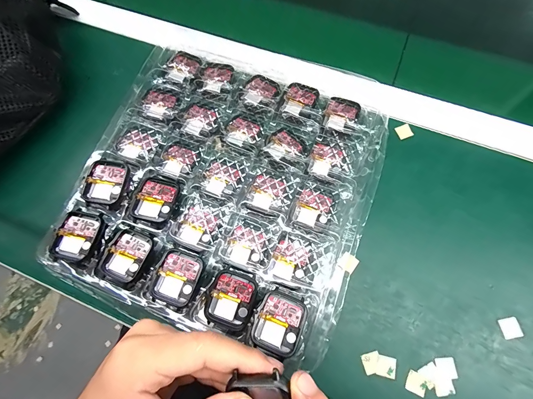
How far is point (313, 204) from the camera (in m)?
0.251
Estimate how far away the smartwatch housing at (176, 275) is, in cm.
23.1
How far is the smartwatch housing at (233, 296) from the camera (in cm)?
22.3
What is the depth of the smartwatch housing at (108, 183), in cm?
25.9
